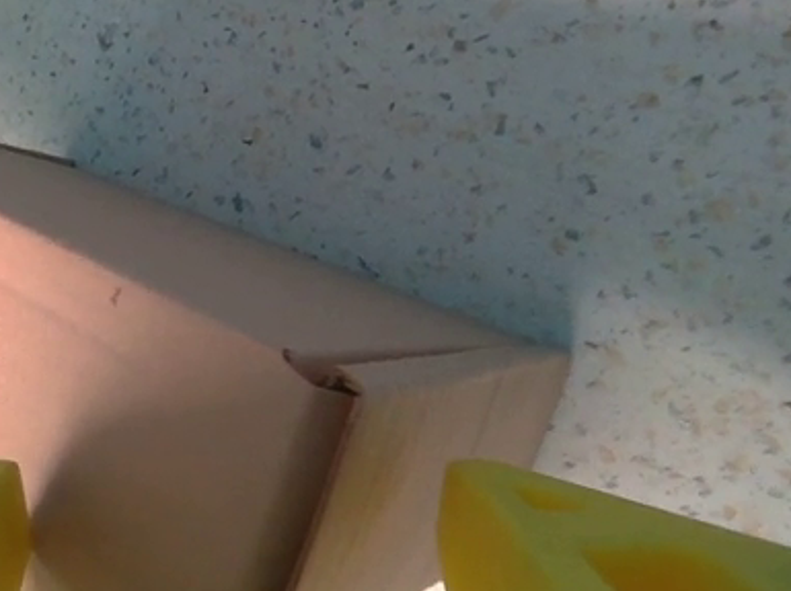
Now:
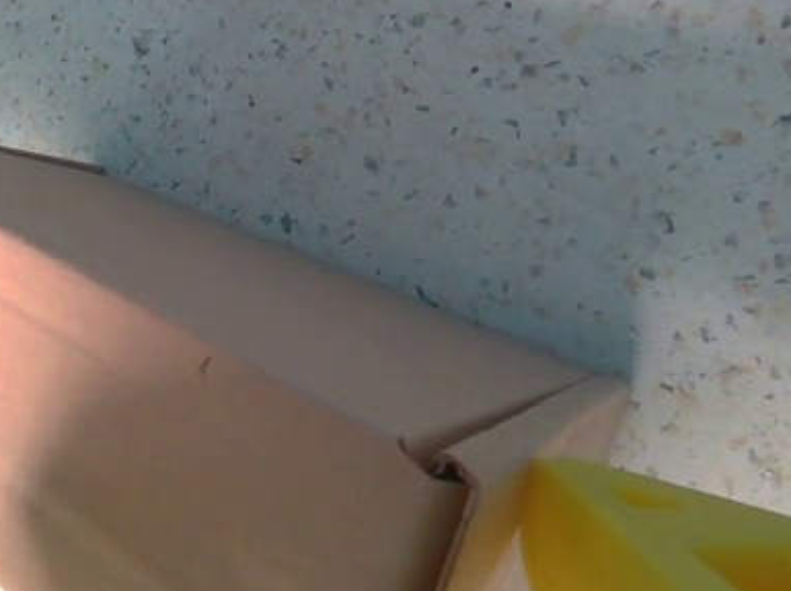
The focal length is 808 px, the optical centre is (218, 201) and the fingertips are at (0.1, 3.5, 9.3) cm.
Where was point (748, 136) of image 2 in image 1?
[662, 98]
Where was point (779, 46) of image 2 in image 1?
[688, 10]
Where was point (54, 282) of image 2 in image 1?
out of view
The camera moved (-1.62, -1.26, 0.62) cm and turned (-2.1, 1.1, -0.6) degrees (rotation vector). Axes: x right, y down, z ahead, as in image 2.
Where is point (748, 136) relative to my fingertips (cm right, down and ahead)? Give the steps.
In image 1: (662, 98)
Lens distortion: small
Corrected for the turn = (662, 98) rotated by (2.1, -1.1, 0.6) degrees = (645, 74)
Disparity in x = 645 - 748 = -103 px
Pixels from centre = 645 - 218 = 427 px
Depth = (focal length * move right - pixels from centre * move ahead) / disparity = (808 * (-1.62) - 427 * 0.62) / (-103) = (-1308.96 - 264.74) / (-103) = -1573.7 / (-103) = 15.3 cm
Right of the camera: about 10.2 cm
Down from the camera: about -1.2 cm
From the fingertips = (right, down, depth) - fingertips = (10.2, -1.2, 15.3) - (0.1, 3.5, 9.3) = (10.1, -4.7, 6.0) cm
If I closed now, would that point be between the fingertips? no
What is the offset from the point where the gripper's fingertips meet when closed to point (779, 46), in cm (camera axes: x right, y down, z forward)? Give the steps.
In image 1: (688, 10)
Lens distortion: small
Corrected for the turn = (688, 10) rotated by (2.1, -1.1, 0.6) degrees = (674, -14)
Disparity in x = 674 - 779 = -105 px
Pixels from centre = 674 - 218 = 456 px
Depth = (focal length * move right - pixels from centre * move ahead) / disparity = (808 * (-1.62) - 456 * 0.62) / (-105) = (-1308.96 - 282.72) / (-105) = -1591.68 / (-105) = 15.2 cm
Right of the camera = (x - centre x) * depth / focal length = (779 - 218) * 15.2 / 808 = 10.6 cm
Down from the camera = (y - centre y) * depth / focal length = (46 - 201) * 15.2 / 808 = -2.9 cm
From the fingertips = (right, down, depth) - fingertips = (10.6, -2.9, 15.2) - (0.1, 3.5, 9.3) = (10.5, -6.4, 5.9) cm
If I closed now, would that point be between the fingertips? no
